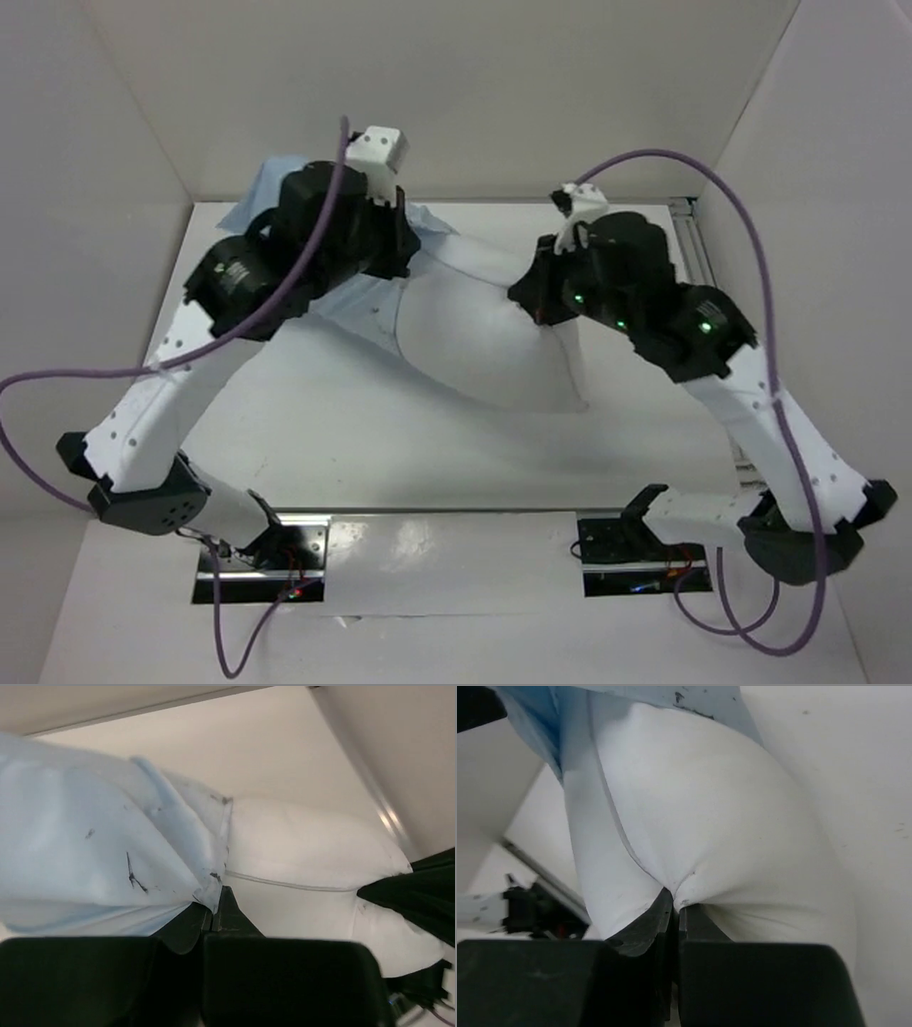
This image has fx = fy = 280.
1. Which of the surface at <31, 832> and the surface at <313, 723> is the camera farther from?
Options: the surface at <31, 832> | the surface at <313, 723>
the surface at <313, 723>
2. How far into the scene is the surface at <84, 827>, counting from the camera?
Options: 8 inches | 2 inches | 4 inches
8 inches
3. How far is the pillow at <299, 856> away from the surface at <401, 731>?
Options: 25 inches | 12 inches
25 inches
